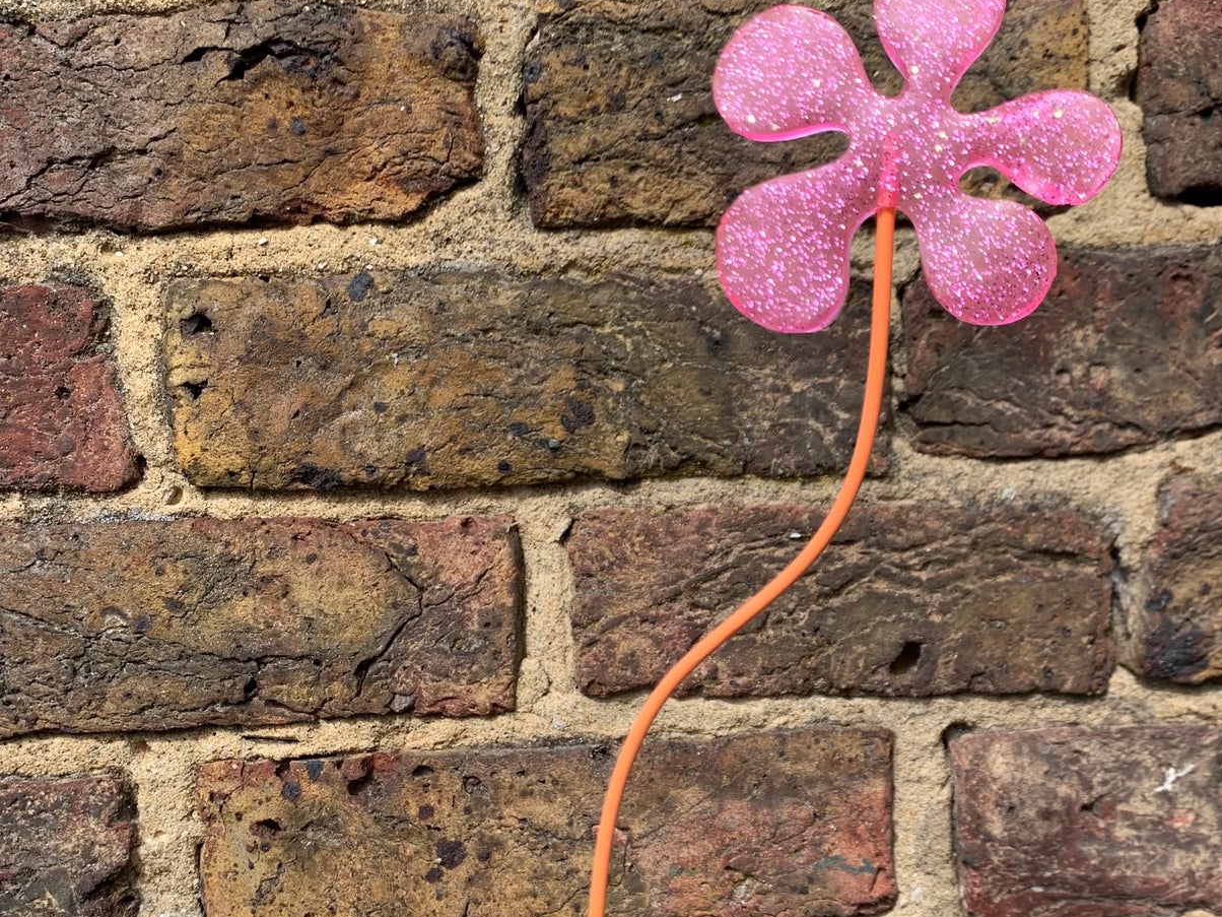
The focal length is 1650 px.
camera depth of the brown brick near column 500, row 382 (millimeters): 501
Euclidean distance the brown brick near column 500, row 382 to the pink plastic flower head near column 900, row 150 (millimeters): 140
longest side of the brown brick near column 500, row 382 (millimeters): 210
